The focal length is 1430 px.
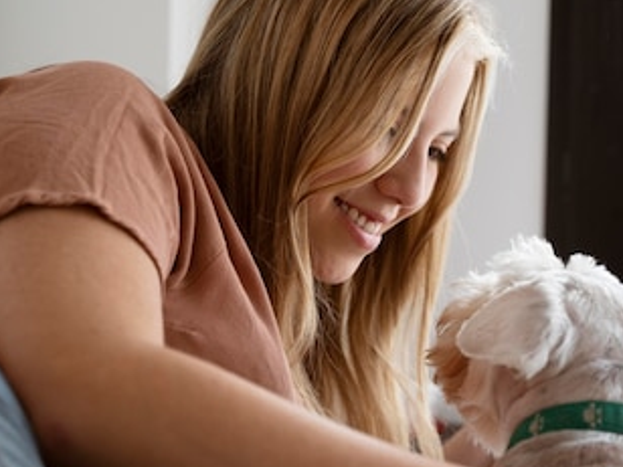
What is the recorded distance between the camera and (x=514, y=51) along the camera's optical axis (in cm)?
332

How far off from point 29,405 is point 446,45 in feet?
2.48

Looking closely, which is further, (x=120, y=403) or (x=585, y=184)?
(x=585, y=184)

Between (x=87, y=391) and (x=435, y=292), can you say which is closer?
(x=87, y=391)

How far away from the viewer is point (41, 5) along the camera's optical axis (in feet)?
9.90

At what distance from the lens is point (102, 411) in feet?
3.10

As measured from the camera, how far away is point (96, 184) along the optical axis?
42.4 inches

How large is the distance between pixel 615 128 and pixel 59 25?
1.26m

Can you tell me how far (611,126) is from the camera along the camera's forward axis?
129 inches

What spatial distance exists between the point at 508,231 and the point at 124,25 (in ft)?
3.28

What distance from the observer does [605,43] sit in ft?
10.7

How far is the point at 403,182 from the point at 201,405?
2.51 ft

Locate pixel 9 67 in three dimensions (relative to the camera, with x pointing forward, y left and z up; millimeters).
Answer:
(3021, 627, 344)

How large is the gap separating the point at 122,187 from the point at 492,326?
357mm

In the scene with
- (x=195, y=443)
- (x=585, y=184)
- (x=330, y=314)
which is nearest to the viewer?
(x=195, y=443)

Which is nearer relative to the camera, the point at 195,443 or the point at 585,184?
the point at 195,443

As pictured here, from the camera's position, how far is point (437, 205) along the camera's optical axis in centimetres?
181

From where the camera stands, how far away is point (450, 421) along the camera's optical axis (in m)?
2.37

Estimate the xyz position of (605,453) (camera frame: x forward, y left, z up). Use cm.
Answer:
(114, -24, -18)

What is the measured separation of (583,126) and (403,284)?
153 cm

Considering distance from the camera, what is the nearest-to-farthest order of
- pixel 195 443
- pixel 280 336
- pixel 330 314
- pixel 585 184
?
pixel 195 443 → pixel 280 336 → pixel 330 314 → pixel 585 184

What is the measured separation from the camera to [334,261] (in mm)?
1712

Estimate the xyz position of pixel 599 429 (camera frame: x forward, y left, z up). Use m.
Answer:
(1.17, -0.24, -0.16)
